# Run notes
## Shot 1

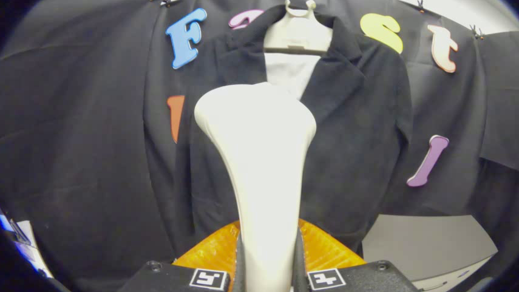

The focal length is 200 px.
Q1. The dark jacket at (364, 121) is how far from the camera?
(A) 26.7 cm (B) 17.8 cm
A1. A

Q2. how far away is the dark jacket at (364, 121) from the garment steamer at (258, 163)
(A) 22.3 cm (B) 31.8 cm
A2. A

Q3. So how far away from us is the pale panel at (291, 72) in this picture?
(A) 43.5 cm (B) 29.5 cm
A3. B

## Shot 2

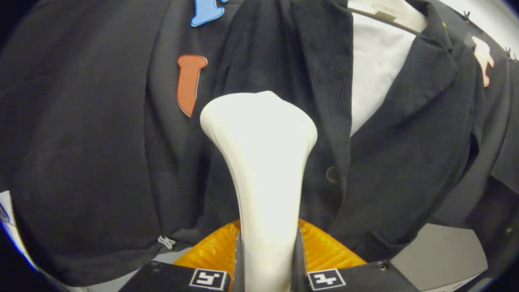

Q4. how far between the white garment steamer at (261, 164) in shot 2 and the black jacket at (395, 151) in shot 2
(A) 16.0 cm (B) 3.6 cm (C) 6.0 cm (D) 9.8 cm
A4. A

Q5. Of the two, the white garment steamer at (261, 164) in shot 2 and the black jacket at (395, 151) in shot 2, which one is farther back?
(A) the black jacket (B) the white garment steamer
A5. A

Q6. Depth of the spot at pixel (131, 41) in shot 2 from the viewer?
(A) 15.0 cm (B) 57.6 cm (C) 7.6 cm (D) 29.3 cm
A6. B

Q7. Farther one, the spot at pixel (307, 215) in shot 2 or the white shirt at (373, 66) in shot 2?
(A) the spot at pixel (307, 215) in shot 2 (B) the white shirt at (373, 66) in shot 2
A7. A

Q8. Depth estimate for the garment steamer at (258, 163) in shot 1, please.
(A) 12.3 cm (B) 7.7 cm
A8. A

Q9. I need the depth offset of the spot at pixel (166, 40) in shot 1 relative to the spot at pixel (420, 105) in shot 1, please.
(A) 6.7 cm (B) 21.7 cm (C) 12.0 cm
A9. B

